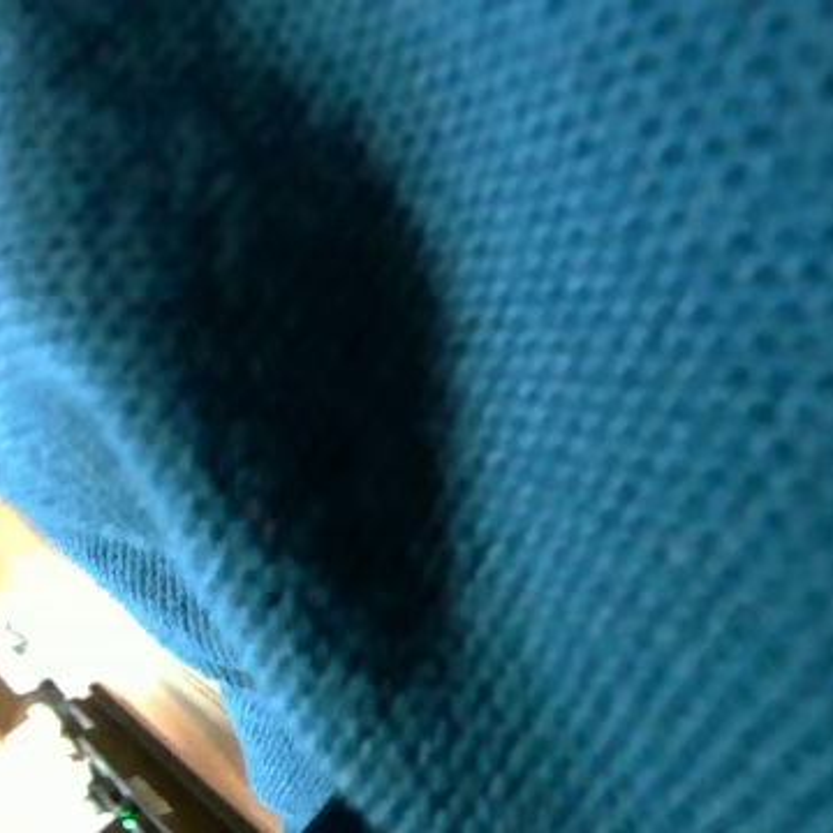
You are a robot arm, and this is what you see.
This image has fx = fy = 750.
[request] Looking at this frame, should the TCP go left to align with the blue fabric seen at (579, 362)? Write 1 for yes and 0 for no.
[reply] 0
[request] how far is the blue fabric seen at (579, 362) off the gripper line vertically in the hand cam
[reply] 46 mm up
